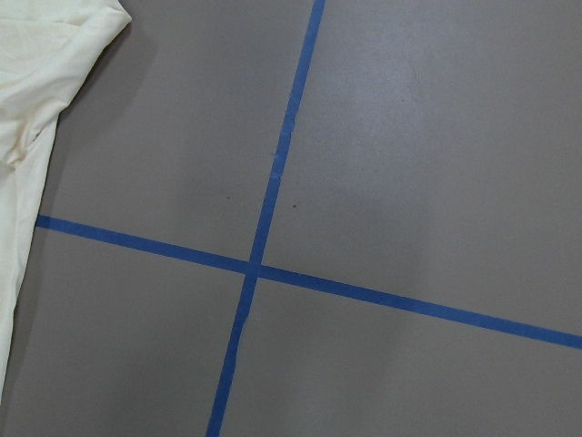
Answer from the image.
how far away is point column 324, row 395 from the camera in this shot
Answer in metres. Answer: About 0.319 metres.
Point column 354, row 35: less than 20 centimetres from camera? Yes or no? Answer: No.
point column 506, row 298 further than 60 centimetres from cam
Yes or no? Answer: No.
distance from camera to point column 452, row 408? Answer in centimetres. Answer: About 31.8 centimetres.
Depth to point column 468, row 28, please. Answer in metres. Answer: About 0.371 metres.
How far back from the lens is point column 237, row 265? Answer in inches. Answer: About 13.2 inches.
